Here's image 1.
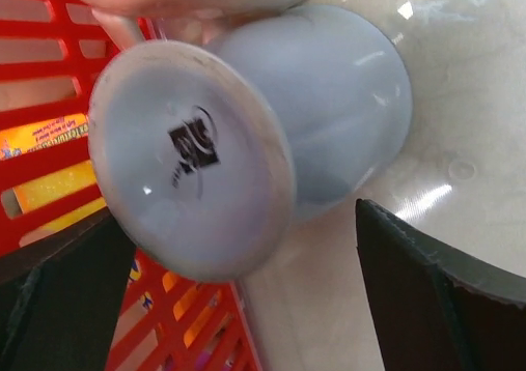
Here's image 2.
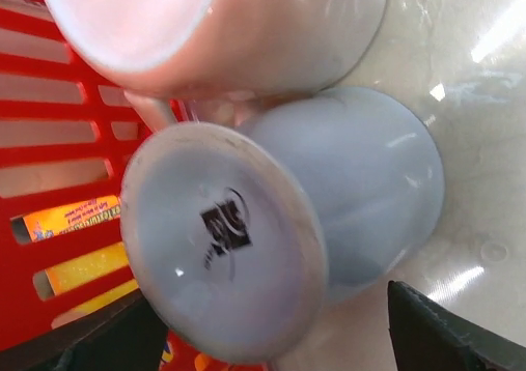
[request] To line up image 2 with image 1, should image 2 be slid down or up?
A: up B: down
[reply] A
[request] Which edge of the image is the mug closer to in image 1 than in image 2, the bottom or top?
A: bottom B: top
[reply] B
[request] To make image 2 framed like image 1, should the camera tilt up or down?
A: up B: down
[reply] B
